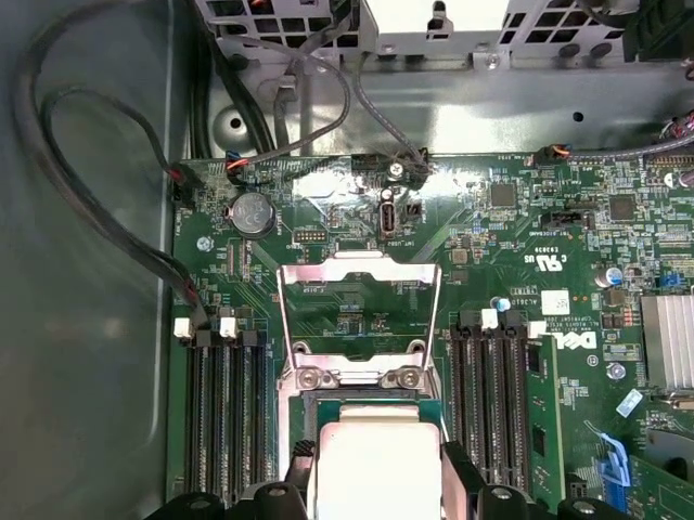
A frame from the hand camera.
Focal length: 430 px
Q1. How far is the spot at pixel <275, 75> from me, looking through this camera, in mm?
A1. Maybe 236 millimeters.

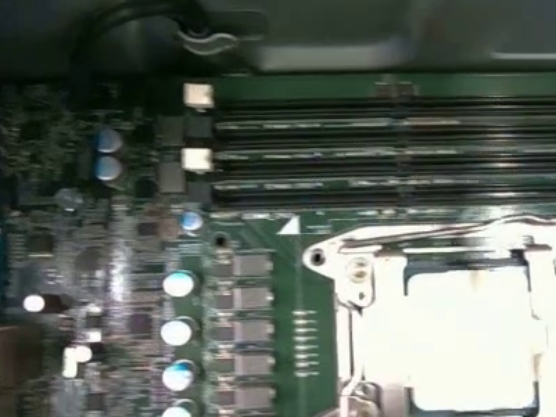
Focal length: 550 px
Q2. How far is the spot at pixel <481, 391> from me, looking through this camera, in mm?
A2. Maybe 165 millimeters.

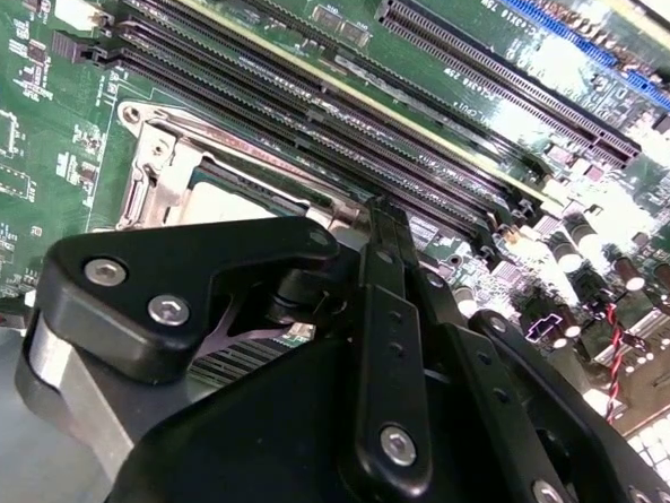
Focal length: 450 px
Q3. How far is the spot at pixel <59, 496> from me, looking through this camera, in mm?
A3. Maybe 167 millimeters.

